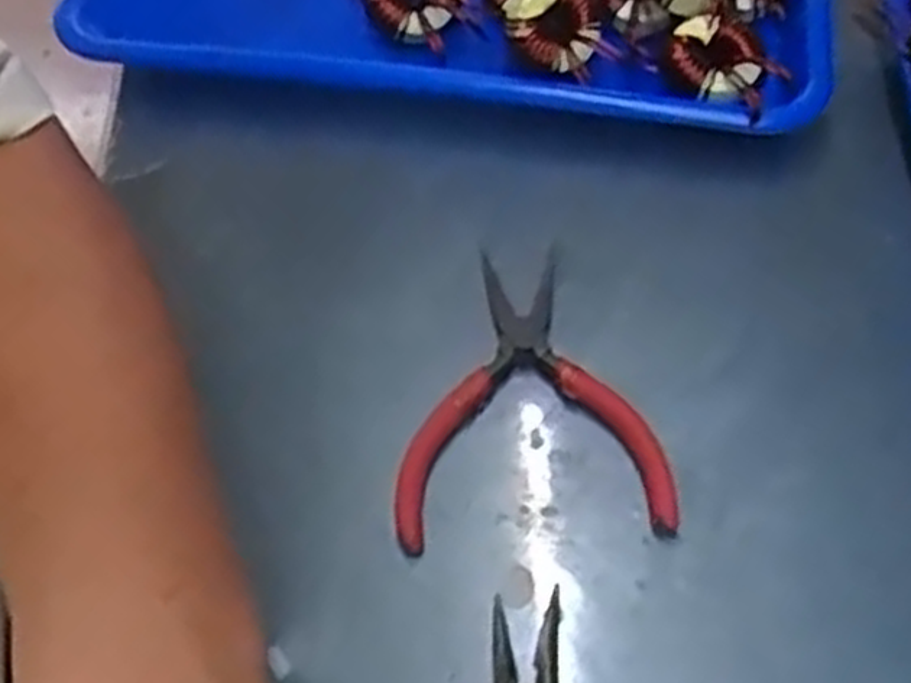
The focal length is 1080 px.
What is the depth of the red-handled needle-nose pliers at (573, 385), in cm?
38.5
